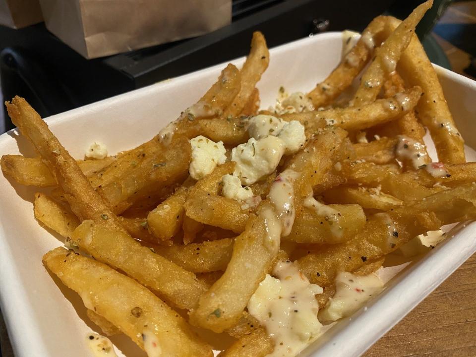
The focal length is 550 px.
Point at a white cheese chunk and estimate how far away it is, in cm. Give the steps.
Pixel: (350, 295)
Edges: (319, 319), (376, 275)
Apparent span = √((376 - 319)² + (319 - 275)²) = 72 px
Physical span ≈ 2.5 cm
Distance from the camera = focal length × physical span / apparent span = 550 × 2.5 / 72 = 19.1 cm
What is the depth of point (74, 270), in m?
0.177
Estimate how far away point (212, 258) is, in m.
0.183
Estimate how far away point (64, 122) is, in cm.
22.5
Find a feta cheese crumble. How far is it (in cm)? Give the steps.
Pixel: (257, 158)
Edges: (233, 174), (282, 141)
Apparent span = √((282 - 233)² + (174 - 141)²) = 59 px
Physical span ≈ 2.2 cm
Distance from the camera = focal length × physical span / apparent span = 550 × 2.2 / 59 = 20.5 cm
